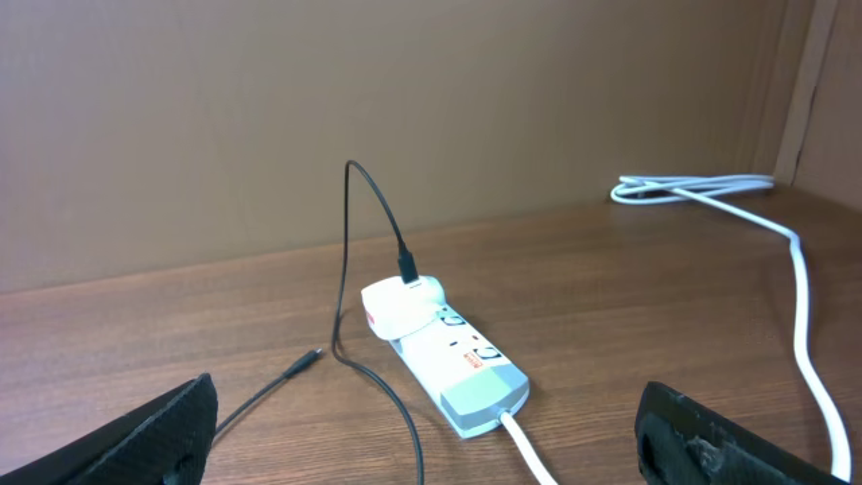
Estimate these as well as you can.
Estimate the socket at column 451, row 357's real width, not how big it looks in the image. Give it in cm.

About 6.5 centimeters across.

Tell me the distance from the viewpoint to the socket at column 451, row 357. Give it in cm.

I'd say 34.3 centimeters.

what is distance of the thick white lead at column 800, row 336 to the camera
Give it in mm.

337 millimeters.

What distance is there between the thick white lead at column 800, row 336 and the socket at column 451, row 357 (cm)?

They're about 27.2 centimeters apart.

